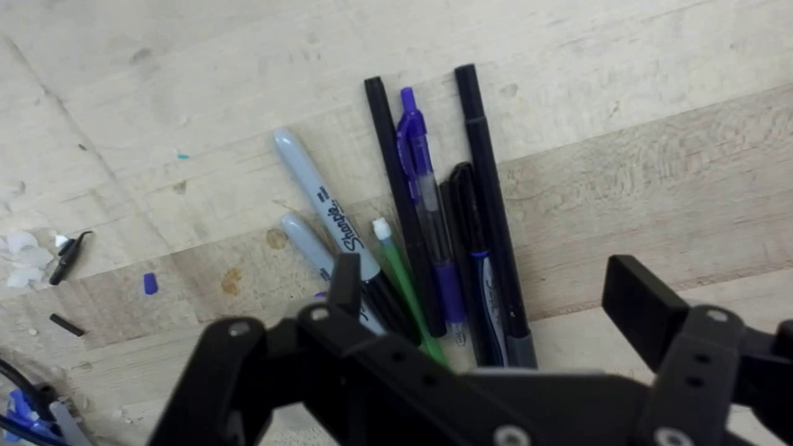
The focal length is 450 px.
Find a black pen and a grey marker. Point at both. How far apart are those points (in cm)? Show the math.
Black pen: at (417, 251), depth ≈ 22.9 cm
Grey marker: at (310, 245), depth ≈ 23.3 cm
Offset in the image plane ≈ 5.5 cm
Depth offset = 23.3 − 22.9 = 0.4 cm
Straight-line distance = √(offset in the image plane² + depth offset²) = √(5.5² + 0.4²) = 5.5 cm
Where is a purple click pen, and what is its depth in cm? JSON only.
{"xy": [411, 129], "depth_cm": 20.5}
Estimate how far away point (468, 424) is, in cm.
7.2
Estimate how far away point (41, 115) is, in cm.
22.4
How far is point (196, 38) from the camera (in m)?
0.204
